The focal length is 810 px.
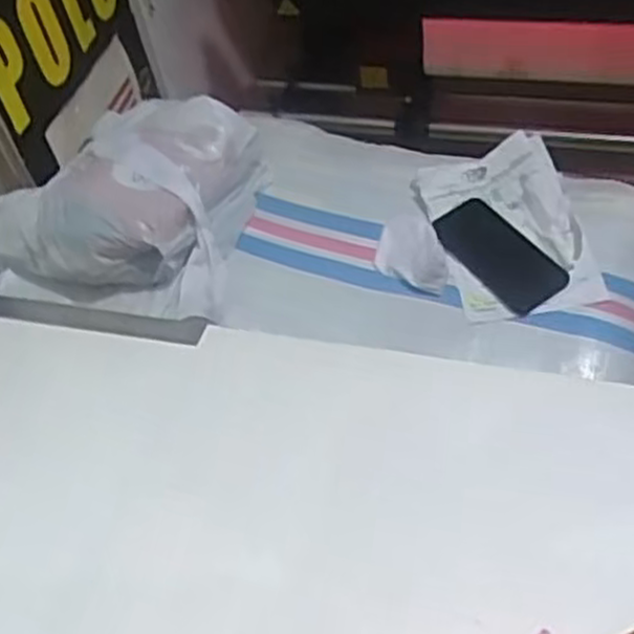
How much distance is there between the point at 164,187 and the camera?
960 millimetres

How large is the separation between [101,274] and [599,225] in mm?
608

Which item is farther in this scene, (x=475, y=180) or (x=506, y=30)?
(x=506, y=30)

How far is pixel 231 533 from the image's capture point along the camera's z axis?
2.283 ft

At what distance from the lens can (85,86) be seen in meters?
1.897

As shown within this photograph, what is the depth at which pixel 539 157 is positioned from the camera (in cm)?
99.5

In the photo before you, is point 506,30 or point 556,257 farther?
point 506,30

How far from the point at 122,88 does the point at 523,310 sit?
1472 millimetres

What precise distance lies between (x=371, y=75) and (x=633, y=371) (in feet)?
4.359

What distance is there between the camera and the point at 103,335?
2.813ft

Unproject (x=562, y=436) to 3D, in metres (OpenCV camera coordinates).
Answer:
(0.212, 0.103, 0.698)

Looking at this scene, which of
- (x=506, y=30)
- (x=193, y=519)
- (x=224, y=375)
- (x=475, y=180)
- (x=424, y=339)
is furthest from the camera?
(x=506, y=30)

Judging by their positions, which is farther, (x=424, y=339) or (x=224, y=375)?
(x=424, y=339)

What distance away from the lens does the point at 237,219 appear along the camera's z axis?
3.308ft

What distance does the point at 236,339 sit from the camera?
821mm

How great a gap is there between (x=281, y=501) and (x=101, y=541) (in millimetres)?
156

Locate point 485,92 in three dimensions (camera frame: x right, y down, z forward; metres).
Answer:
(0.420, -0.558, 1.984)

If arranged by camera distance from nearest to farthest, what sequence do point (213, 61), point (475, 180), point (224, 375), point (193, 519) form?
1. point (193, 519)
2. point (224, 375)
3. point (475, 180)
4. point (213, 61)

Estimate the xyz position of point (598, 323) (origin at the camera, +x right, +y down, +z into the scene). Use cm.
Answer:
(30.7, 0.7, 87.3)

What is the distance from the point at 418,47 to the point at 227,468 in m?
1.494

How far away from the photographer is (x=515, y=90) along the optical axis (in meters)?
1.947

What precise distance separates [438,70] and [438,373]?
1.406 m

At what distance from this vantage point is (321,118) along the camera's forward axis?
6.783 ft
